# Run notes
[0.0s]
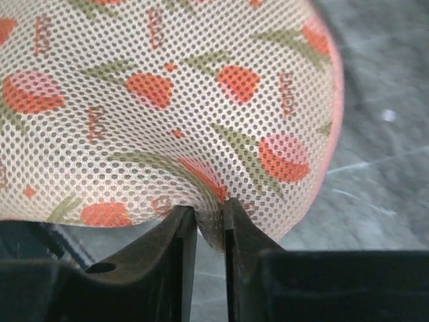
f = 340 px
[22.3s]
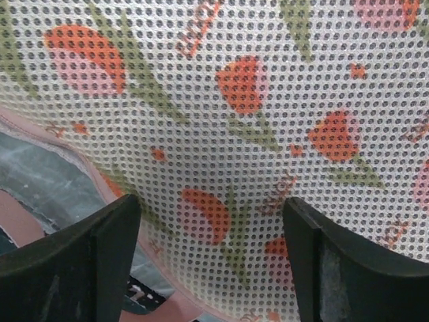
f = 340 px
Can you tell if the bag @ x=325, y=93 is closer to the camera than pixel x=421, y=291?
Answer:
Nope
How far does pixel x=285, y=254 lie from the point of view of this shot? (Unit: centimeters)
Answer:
14.8 cm
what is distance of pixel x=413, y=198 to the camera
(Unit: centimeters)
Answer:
14.2 cm
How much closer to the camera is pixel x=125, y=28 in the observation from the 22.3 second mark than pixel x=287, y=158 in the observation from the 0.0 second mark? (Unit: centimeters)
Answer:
4.6 cm
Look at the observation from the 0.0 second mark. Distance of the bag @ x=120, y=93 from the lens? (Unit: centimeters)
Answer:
15.9 cm
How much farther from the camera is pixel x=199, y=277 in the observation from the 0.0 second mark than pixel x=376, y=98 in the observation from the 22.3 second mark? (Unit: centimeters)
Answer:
11.9 cm
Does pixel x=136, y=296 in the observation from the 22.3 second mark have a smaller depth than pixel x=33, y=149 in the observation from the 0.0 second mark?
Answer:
Nope
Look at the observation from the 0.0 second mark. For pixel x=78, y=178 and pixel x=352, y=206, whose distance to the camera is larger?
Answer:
Pixel x=352, y=206
